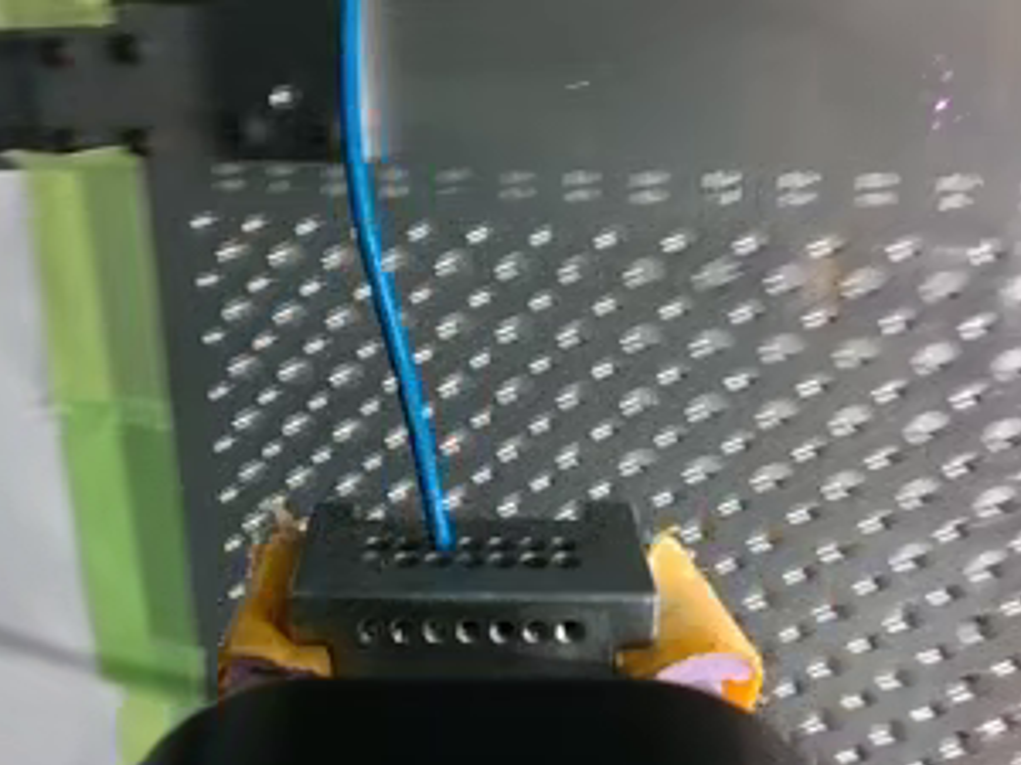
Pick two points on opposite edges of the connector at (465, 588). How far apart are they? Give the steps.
Real span: about 4.0 cm
Opposite edges: (290, 588), (651, 588)
Span in the image = 651 - 290 = 361 px
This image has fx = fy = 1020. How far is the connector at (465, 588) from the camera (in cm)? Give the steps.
Depth = focal length * real span / span in the image = 1020 * 4.0 / 361 = 11.3 cm
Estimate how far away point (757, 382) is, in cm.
30.0
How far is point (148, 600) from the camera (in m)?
0.409
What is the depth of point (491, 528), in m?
0.125
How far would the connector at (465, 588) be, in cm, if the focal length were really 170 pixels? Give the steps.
Depth = focal length * real span / span in the image = 170 * 4.0 / 361 = 1.9 cm
